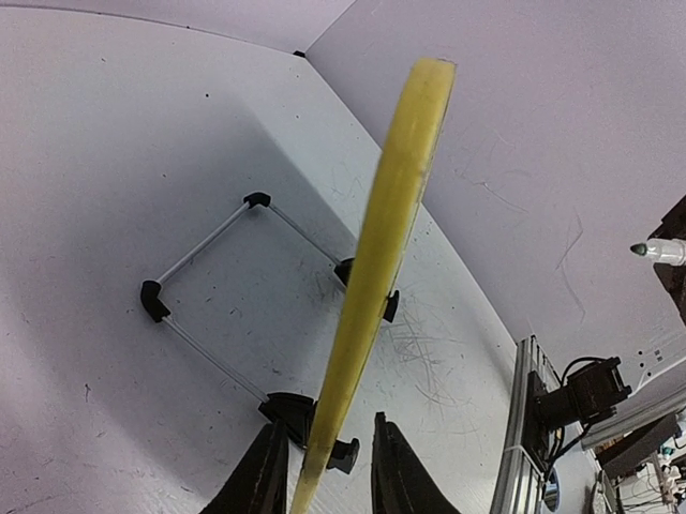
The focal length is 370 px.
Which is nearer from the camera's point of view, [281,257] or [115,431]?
[115,431]

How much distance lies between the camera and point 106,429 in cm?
14.1

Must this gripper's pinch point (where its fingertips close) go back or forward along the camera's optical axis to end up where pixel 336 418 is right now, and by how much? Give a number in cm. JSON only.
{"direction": "back", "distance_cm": 2.1}

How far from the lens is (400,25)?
60.4cm

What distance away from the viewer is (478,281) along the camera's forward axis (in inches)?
25.92

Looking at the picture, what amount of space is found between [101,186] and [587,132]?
0.678 m

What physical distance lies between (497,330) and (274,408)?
49.9cm

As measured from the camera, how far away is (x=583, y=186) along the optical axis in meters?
0.525

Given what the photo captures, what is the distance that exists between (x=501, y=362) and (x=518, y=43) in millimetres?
544

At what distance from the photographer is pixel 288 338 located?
0.858 feet

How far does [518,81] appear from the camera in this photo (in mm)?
535

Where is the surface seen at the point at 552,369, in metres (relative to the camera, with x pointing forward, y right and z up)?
(0.621, 0.442, -0.242)

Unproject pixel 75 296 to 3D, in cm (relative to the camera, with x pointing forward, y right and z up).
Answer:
(16.5, -14.2, -2.5)

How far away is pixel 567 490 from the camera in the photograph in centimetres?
44.5

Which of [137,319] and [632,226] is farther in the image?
[632,226]

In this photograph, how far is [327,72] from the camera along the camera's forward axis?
27.51 inches

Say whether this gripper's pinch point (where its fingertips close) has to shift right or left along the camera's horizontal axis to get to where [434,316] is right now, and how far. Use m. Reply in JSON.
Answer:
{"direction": "right", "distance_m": 0.126}

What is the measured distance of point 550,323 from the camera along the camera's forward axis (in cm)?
60.6

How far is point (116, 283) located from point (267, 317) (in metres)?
0.110

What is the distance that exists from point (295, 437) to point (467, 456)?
23.1 cm

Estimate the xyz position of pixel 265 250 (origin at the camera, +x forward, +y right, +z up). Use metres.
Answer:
(0.297, -0.056, 0.000)

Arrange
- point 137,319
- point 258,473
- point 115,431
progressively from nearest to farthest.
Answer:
point 258,473 < point 115,431 < point 137,319

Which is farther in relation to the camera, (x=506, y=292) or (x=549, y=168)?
(x=506, y=292)

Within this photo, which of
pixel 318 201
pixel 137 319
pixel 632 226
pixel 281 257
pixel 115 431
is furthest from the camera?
pixel 632 226

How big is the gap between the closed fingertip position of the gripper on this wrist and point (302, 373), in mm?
164

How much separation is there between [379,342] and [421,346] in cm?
7.4

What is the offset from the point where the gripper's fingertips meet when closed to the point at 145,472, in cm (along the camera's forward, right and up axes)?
(4.8, -9.4, -5.9)
